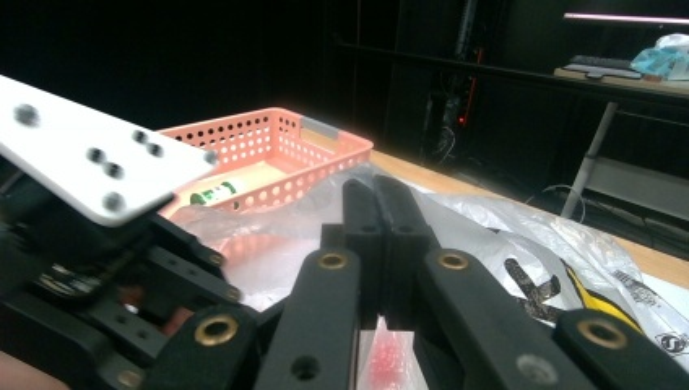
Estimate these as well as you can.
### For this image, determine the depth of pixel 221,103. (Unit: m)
Approximately 1.406 metres.

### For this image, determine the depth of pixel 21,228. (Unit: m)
Approximately 0.115 metres.

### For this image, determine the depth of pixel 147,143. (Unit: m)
Approximately 0.128 metres.

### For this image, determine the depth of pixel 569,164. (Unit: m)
Approximately 1.629 metres.

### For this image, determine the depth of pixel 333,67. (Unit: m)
Approximately 1.540 metres.

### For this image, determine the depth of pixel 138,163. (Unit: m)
Approximately 0.121 metres.

